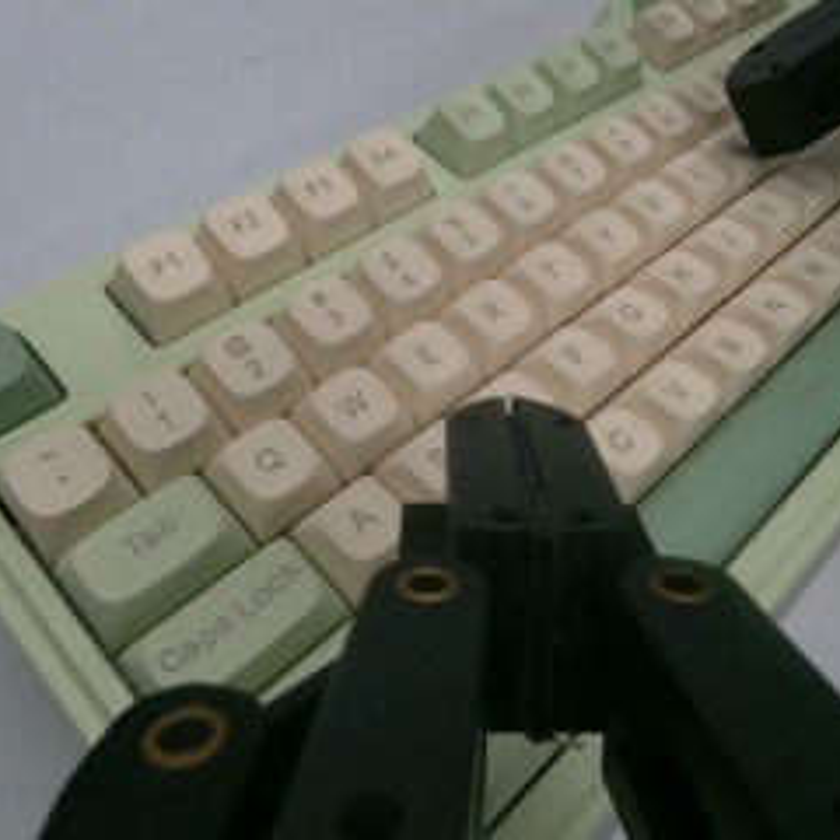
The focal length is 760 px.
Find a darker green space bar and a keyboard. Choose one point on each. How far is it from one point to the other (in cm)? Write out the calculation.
Darker green space bar: pixel (712, 498), depth: about 13.8 cm
Keyboard: pixel (162, 432), depth: about 12.8 cm
Difference in the image plane: about 9.7 cm
Depth difference = 13.8 - 12.8 = 1.0 cm
Straight-line distance = sqrt(difference in the image plane^2 + depth difference^2) = sqrt(9.7^2 + 1.0^2) = 9.8 cm
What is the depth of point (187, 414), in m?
0.130
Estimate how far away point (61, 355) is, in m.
0.141
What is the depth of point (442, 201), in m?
0.178
